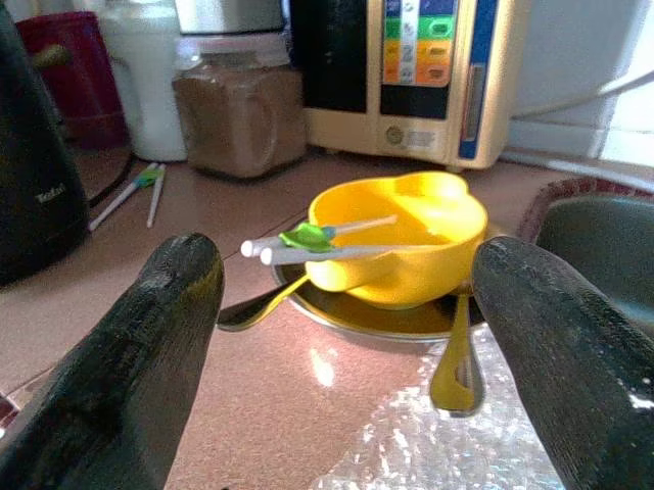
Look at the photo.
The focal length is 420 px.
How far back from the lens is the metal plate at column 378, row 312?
9.4 in

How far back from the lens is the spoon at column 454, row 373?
6.2 in

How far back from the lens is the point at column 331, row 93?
17.7 in

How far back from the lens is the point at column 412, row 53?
15.4 in

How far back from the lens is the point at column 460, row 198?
10.9 in

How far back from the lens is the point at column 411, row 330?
8.8 in

